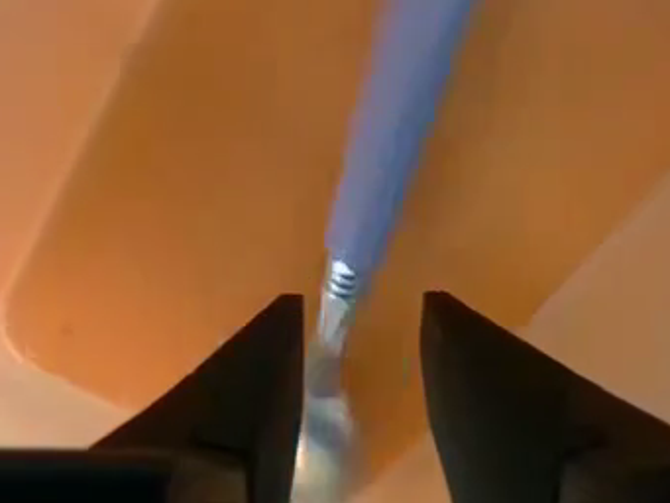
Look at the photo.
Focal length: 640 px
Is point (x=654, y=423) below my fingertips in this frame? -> yes
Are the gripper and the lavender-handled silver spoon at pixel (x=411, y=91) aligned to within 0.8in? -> no
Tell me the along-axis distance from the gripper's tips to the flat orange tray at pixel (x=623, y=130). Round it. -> 3cm
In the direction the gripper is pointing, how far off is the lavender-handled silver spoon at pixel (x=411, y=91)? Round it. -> 3cm
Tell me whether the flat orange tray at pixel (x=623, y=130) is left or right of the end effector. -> right
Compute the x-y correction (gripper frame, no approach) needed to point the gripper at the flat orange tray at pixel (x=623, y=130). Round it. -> 5cm to the right, 3cm up
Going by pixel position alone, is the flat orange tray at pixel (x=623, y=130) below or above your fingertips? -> above
